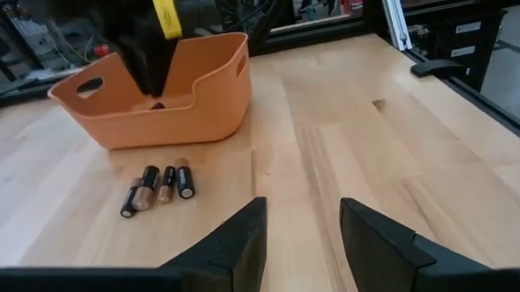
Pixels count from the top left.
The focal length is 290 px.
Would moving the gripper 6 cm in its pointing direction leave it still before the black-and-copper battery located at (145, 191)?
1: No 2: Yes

2

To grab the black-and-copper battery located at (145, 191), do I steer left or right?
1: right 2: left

2

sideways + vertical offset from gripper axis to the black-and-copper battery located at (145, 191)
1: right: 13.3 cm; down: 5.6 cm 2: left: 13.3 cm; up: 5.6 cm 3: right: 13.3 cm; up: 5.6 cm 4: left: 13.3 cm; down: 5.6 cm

4

